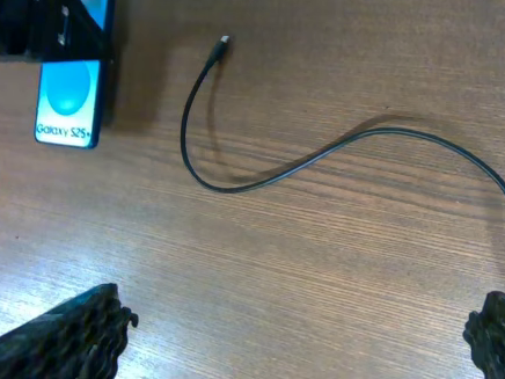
<question>Should the robot shift its gripper right or left to make more space between the gripper and the charger @ (319, 157)? Format: JSON</question>
<answer>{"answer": "left"}</answer>
<question>Hey, can you tell whether the gripper is left or right of the phone @ (73, 108) in this picture? Format: JSON</question>
<answer>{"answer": "right"}</answer>
